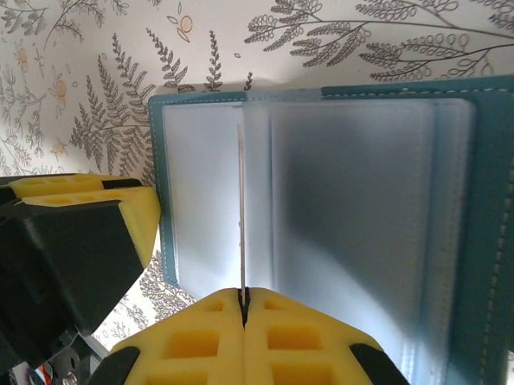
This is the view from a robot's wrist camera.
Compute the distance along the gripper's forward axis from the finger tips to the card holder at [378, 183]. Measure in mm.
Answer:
Something like 14 millimeters.
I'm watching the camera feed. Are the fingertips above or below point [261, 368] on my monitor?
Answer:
The fingertips appear above point [261, 368] in the image.
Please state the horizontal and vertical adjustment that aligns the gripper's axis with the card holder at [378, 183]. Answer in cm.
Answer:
It's 3.8 centimeters right and 3.0 centimeters up.
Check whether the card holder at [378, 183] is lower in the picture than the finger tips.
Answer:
No.
